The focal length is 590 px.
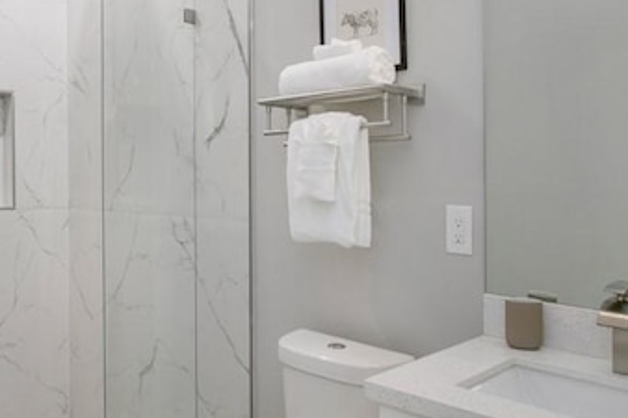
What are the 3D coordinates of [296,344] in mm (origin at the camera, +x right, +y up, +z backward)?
(-59, -390, -1732)

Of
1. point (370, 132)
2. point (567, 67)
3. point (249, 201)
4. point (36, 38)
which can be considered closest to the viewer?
point (567, 67)

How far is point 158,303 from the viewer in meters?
2.16

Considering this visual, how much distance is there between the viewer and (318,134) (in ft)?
5.32

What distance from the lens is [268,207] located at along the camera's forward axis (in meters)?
2.07

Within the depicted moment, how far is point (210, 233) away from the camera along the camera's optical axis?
217cm

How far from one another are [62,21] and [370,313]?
2.14 metres

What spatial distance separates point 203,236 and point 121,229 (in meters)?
0.30

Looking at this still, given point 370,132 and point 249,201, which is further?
point 249,201

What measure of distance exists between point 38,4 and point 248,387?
2.04 meters

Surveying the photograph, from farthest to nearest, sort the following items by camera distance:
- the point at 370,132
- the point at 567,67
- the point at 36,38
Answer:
the point at 36,38 > the point at 370,132 > the point at 567,67

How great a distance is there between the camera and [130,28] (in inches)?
79.6

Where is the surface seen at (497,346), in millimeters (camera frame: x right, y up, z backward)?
(422, -322, -1483)

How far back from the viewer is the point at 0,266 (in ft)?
8.44

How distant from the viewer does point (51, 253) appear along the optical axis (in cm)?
276

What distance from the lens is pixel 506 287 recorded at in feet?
5.05

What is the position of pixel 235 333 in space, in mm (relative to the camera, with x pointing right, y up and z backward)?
(-298, -456, -2169)

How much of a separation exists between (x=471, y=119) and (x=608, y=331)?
577mm

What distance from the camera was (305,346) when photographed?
1718 millimetres

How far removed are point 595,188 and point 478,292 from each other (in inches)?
14.7

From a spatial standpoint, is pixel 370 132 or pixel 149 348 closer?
pixel 370 132

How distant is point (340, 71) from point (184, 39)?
80 centimetres

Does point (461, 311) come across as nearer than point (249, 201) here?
Yes
